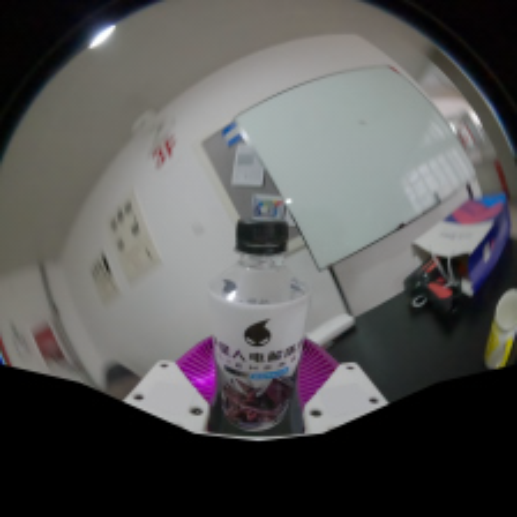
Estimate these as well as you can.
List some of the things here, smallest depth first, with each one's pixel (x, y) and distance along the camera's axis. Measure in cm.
- glass whiteboard: [358, 155], 72.7 cm
- grey notice board: [218, 151], 126.0 cm

